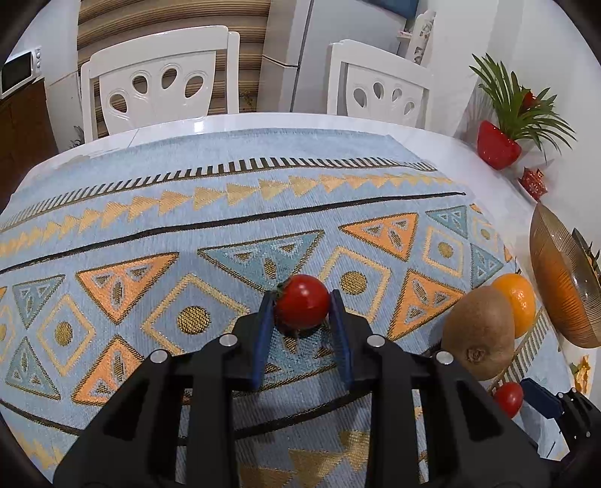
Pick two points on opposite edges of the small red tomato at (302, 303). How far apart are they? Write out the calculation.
Physical span ≈ 2.9 cm
Opposite edges: (297, 330), (308, 275)
Span in pixels = √((308 - 297)² + (330 - 275)²) = 56 px
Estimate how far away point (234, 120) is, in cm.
30.9
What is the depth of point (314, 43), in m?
0.683
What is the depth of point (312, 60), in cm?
74.1
